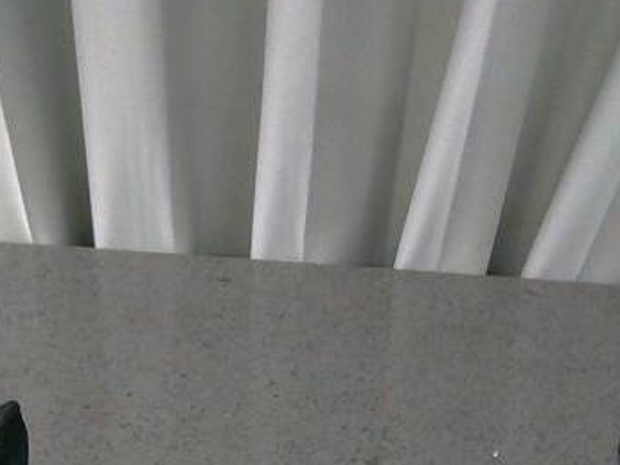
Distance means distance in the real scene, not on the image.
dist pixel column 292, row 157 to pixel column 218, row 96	3.2 in
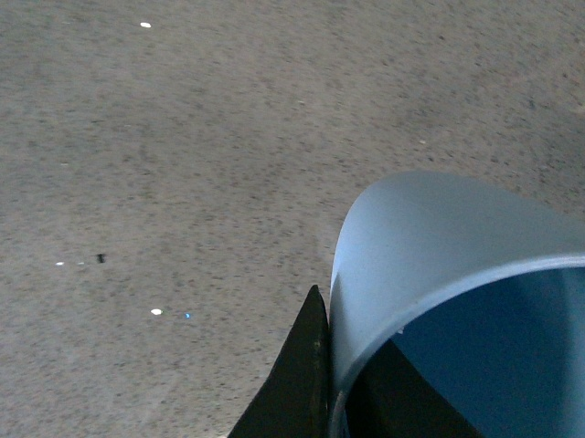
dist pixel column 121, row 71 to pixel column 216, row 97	3.0 in
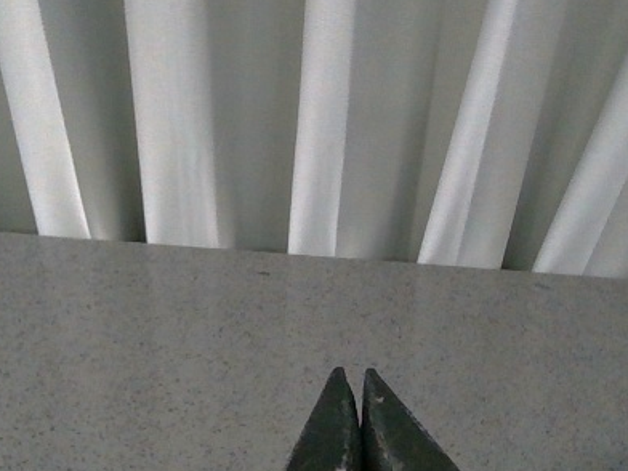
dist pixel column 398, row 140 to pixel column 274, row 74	5.1 in
